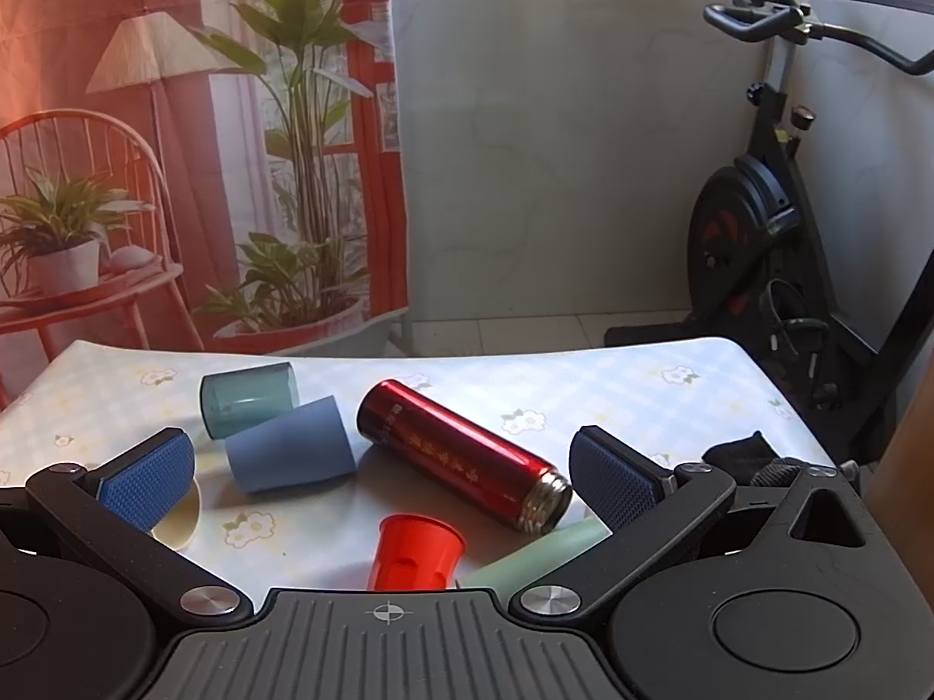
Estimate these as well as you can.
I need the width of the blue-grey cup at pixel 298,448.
That'd be about 0.061 meters.
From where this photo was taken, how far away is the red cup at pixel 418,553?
That's 0.368 meters.
